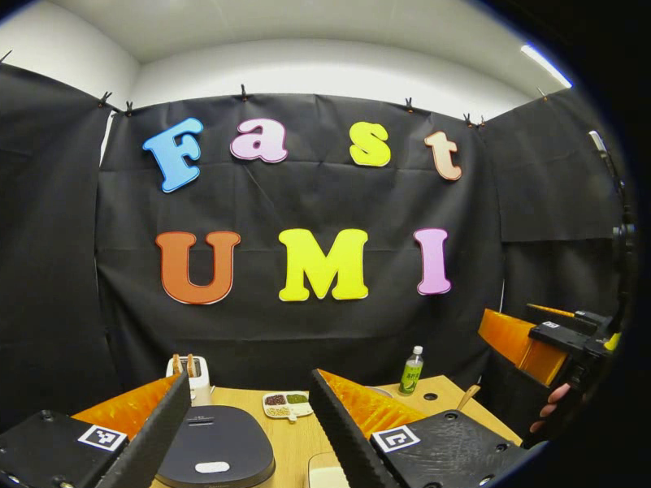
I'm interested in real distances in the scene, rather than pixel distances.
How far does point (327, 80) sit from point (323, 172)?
61.2cm

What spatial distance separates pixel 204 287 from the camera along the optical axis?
0.83 meters

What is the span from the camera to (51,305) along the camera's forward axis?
0.46m

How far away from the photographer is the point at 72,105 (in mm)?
484

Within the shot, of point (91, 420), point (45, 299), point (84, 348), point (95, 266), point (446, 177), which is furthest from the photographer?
point (446, 177)

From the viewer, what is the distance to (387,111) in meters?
1.01

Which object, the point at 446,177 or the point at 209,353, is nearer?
the point at 209,353

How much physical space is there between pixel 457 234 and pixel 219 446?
3.436ft

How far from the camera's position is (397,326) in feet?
3.05

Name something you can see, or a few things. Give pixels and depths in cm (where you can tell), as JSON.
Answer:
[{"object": "white toaster", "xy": [191, 374]}, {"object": "small divided dish", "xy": [287, 404], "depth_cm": 64.6}, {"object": "small pale button", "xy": [211, 467]}, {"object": "green bottle", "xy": [410, 372], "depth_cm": 71.9}]

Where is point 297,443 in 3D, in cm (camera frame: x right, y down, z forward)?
(-2.9, 55.7, 46.3)

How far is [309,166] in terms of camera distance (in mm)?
944

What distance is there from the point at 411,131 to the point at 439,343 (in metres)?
0.98

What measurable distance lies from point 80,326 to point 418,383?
128.0 cm

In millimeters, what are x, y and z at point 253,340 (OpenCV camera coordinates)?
(-245, 397, 849)

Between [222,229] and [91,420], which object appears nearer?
[91,420]

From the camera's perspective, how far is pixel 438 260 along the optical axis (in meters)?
0.95

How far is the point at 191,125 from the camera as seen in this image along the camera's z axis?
0.86 meters
